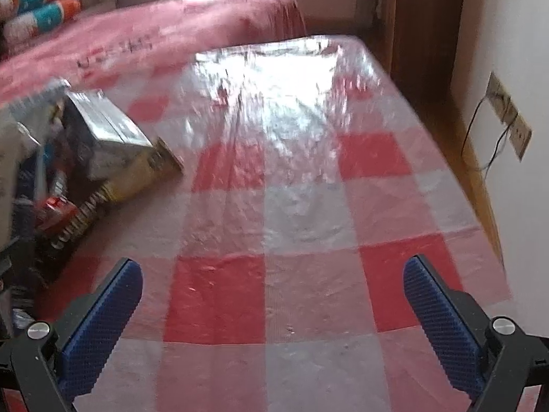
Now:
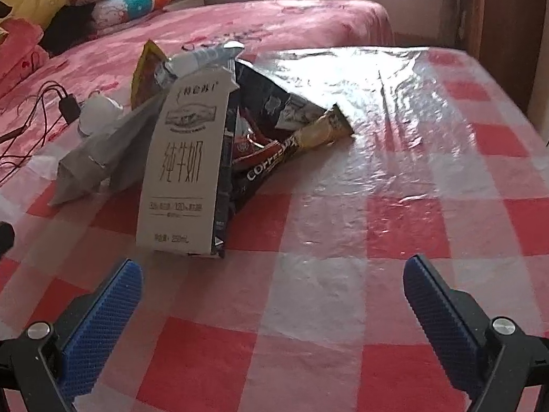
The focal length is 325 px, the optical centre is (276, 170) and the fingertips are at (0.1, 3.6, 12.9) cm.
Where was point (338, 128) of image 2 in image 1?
[160, 168]
